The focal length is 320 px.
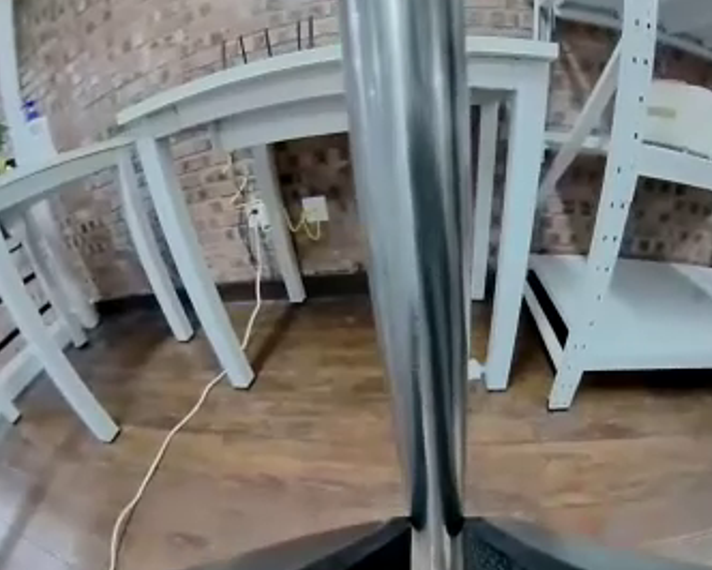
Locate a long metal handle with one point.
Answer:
(402, 206)

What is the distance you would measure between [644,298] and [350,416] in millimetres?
920

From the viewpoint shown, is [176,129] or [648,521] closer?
[648,521]

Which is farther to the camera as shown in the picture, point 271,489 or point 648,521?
point 271,489

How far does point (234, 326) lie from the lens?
4.226ft

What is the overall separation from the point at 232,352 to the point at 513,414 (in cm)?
75.8

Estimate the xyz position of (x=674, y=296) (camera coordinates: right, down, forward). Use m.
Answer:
(0.964, -0.021, 0.705)

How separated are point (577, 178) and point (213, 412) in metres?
1.369

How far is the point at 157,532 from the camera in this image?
545 mm

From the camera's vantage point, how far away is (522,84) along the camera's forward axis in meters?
0.456

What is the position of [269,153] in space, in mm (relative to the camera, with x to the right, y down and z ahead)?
(-300, -449, 1130)

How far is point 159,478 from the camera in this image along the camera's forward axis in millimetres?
678

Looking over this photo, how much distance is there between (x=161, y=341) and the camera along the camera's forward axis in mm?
1286

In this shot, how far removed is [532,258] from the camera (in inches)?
41.72

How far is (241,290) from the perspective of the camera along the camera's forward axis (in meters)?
1.459

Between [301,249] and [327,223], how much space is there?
5.97 inches

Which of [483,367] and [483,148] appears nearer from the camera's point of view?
[483,367]

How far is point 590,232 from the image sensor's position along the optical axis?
1.010m
